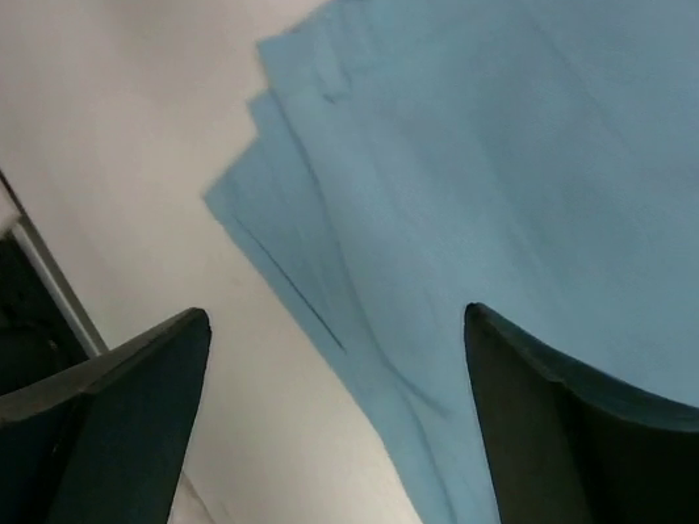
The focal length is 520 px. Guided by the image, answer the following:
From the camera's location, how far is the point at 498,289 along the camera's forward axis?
288 millimetres

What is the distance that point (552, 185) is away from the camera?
10.96 inches

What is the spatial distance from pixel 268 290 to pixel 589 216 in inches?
7.64

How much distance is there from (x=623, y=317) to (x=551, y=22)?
0.16m

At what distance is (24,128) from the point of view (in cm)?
40.0

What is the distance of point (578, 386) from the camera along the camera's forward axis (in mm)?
85

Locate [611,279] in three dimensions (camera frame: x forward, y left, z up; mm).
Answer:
(270, -138, -9)

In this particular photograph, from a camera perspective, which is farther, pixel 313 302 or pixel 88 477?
pixel 313 302

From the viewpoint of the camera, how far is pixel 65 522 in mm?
76

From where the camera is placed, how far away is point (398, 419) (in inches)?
12.12

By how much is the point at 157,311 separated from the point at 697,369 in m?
0.33

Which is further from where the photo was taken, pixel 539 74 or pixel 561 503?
pixel 539 74

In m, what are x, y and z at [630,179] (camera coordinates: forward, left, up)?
(0.267, -0.146, 0.043)

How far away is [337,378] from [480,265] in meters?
0.11

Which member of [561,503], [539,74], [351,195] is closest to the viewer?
[561,503]

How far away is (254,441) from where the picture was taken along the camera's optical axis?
1.117 feet

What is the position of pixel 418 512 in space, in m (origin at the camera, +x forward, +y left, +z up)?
(0.305, -0.040, -0.146)

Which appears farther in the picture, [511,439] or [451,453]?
[451,453]

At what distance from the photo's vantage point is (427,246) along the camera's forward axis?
0.30 m

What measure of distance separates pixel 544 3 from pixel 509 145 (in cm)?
7.9

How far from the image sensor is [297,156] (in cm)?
32.6

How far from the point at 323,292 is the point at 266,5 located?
0.19m

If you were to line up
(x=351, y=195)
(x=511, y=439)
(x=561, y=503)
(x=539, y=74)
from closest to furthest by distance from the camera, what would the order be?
(x=561, y=503) → (x=511, y=439) → (x=539, y=74) → (x=351, y=195)
